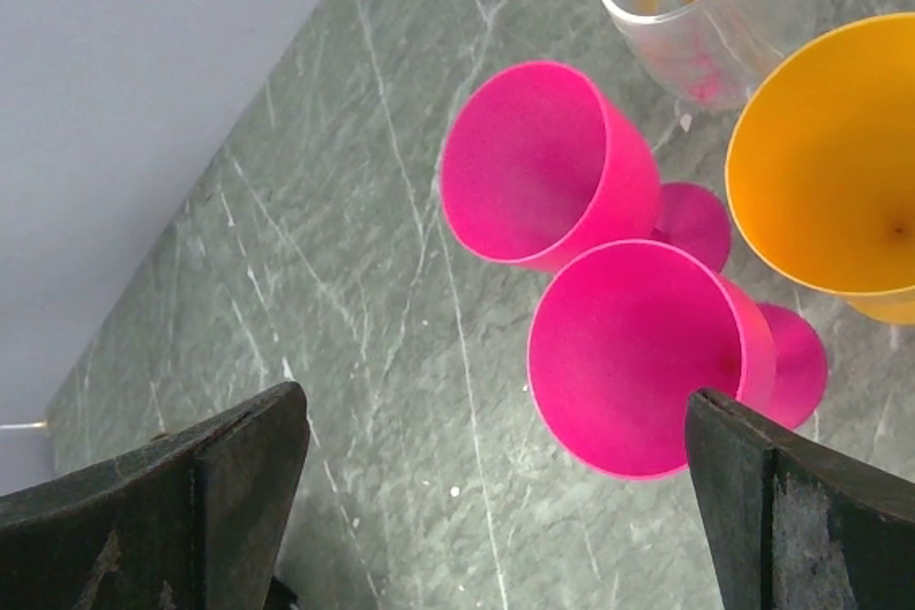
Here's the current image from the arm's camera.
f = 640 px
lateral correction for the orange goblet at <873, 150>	Right
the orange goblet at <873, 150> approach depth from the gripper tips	0.119 meters
